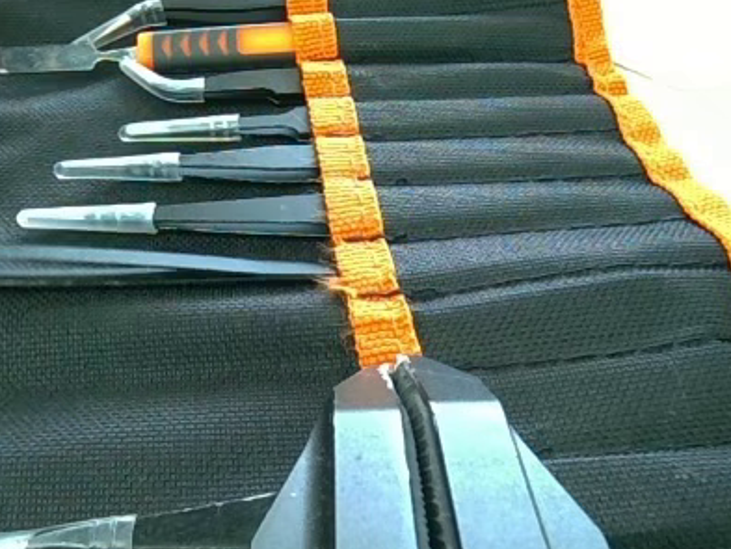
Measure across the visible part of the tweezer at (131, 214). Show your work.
Real size ≈ 6.2 cm
Endpoints: (17, 214), (324, 214)
Apparent size = 324 − 17 = 307 px
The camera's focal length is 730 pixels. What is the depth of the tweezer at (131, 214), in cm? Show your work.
Depth = focal length × real size ÷ apparent size = 730 × 6.2 ÷ 307 = 14.7 cm
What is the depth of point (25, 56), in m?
0.18
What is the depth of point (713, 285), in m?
0.13
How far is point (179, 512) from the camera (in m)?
0.11
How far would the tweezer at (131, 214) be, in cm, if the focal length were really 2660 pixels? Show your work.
Depth = focal length × real size ÷ apparent size = 2660 × 6.2 ÷ 307 = 53.7 cm
